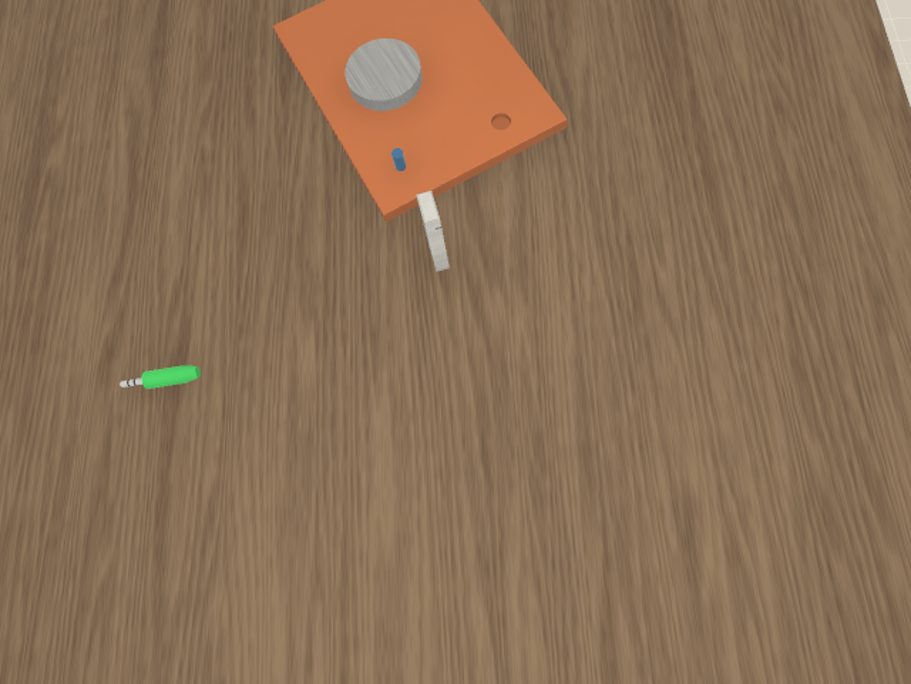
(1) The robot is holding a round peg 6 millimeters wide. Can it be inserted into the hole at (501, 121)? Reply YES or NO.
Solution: YES
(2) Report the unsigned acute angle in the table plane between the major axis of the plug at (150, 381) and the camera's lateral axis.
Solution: 8 deg
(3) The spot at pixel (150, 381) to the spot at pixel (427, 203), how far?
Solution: 176 millimeters
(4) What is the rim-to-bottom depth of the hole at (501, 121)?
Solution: 4 millimeters
